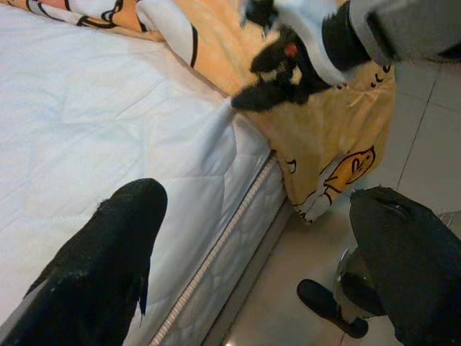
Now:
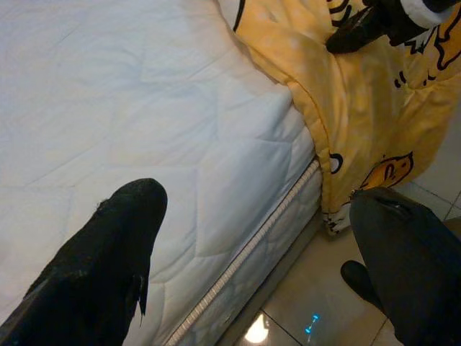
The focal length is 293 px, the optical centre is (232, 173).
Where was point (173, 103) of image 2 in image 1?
[97, 144]
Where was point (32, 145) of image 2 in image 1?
out of view
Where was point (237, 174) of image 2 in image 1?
[168, 214]
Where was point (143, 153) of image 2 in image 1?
[64, 200]
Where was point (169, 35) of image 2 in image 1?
[93, 74]
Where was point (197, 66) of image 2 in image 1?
[122, 105]
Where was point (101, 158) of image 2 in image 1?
[14, 209]
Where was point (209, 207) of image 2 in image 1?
hidden
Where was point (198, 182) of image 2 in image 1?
hidden
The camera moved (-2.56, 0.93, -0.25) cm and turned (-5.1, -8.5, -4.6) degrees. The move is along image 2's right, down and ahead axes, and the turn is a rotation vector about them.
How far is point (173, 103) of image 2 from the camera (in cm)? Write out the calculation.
Match in image 1: (97, 144)
Lens distortion: small
With the camera's turn undone = (97, 144) rotated by (5.1, 8.5, 4.6) degrees = (149, 111)
Disparity in x = 149 - 173 = -24 px
Pixels from centre = 149 - 232 = -83 px
Depth = (focal length * move right - pixels from centre * move ahead) / disparity = (293 * (-2.56) - (-83) * (-0.25)) / (-24) = (-750.08 - 20.75) / (-24) = -770.83 / (-24) = 32.1 cm
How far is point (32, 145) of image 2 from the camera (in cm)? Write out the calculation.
Match in image 1: out of view, so can't triangulate
Depth ≈ 31.4 cm
